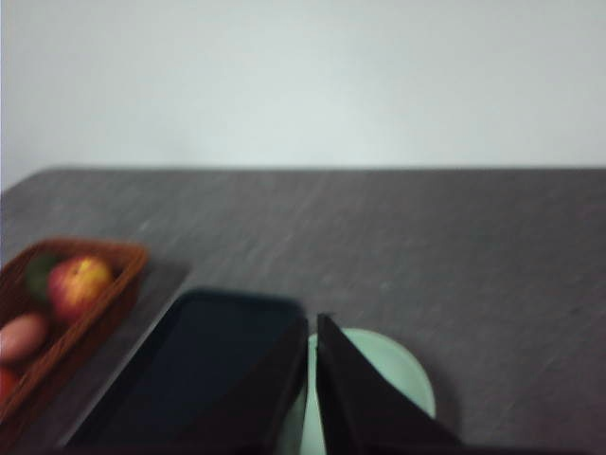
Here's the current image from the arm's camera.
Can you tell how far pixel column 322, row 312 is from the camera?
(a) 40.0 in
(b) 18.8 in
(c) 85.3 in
(b) 18.8 in
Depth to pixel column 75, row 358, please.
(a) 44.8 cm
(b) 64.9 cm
(a) 44.8 cm
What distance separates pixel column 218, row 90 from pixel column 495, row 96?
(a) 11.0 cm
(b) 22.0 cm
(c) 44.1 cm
(c) 44.1 cm
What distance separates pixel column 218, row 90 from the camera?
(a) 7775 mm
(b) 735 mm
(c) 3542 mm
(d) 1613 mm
(b) 735 mm
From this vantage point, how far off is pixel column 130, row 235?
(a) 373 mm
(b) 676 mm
(b) 676 mm
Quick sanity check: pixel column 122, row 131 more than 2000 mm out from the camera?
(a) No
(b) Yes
(a) No
